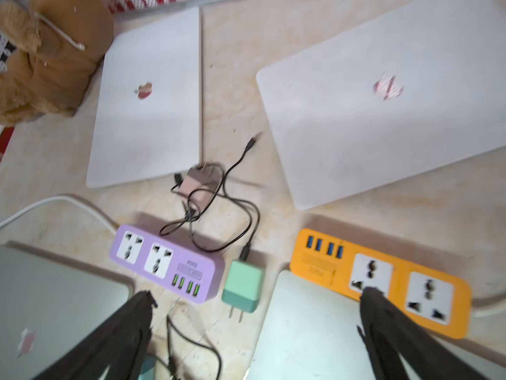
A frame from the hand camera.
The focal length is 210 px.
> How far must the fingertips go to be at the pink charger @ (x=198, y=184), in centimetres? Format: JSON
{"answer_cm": 21.6}
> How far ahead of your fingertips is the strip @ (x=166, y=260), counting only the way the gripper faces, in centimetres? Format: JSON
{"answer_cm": 14.0}
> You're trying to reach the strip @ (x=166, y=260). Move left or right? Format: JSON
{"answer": "left"}
